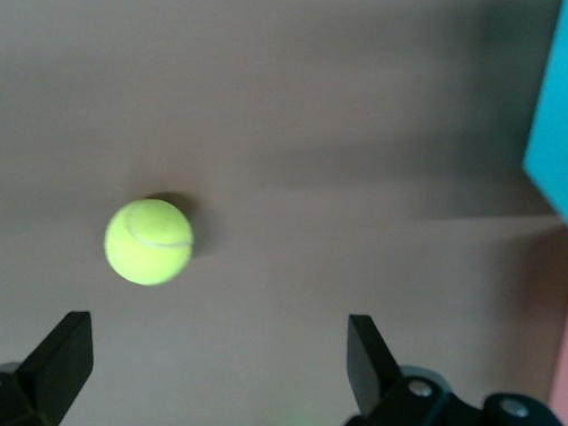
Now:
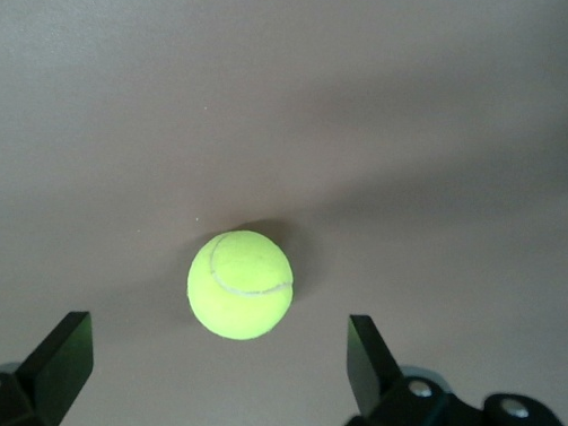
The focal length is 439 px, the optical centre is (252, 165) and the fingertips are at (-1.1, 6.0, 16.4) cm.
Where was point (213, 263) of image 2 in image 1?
[130, 220]
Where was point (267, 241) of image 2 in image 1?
[175, 209]
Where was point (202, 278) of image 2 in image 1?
[118, 231]
